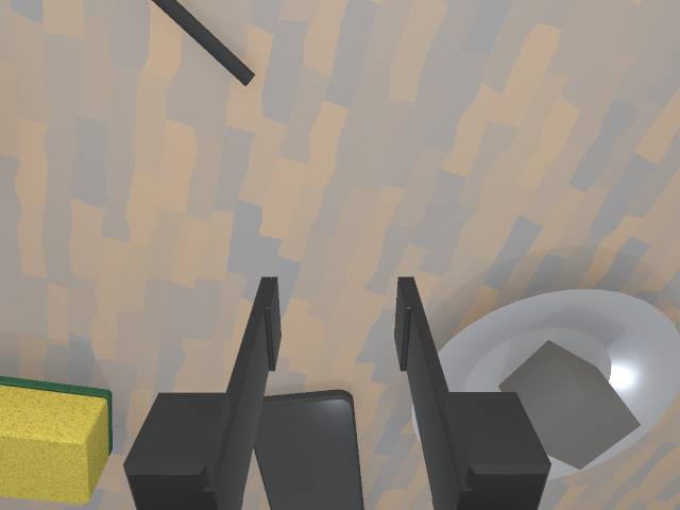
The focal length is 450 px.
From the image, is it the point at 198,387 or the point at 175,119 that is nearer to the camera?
the point at 175,119

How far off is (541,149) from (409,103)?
7.1cm

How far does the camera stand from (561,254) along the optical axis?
25.4cm

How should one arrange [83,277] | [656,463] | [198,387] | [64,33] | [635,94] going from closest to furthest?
[64,33], [635,94], [83,277], [198,387], [656,463]

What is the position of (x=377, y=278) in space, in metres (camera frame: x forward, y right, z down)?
(0.257, 0.021, 0.014)

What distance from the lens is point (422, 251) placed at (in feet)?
0.82

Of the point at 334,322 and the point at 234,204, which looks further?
the point at 334,322

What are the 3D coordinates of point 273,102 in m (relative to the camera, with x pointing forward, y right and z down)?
(0.207, -0.030, -0.070)

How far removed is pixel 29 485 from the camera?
0.890 ft

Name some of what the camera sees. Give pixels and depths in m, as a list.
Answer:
- phone (309, 452): 0.316 m
- sponge (52, 439): 0.254 m
- plate (584, 332): 0.278 m
- cube (570, 405): 0.246 m

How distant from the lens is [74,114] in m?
0.21

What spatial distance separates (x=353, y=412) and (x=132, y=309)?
0.15m

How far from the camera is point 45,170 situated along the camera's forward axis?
218mm

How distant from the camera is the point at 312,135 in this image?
0.21 metres

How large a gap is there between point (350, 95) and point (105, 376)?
227mm

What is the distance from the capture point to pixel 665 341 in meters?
0.27

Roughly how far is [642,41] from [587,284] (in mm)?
129

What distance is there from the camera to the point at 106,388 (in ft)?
0.95
